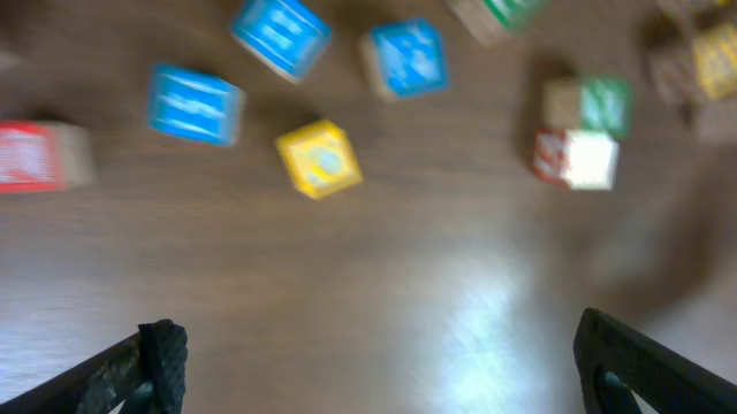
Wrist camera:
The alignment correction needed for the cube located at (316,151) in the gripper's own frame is 27 mm to the left and 13 mm up.
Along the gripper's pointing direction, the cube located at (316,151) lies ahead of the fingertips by 117 mm.
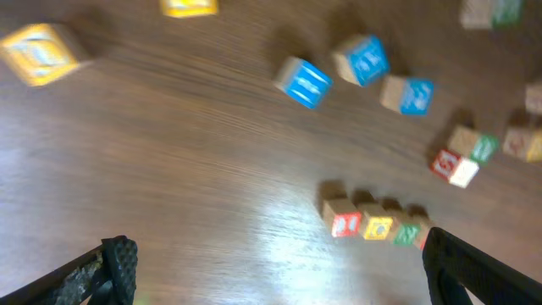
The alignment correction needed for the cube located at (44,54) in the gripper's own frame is 149 mm to the left and 51 mm up.
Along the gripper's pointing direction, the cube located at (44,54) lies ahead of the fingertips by 118 mm.
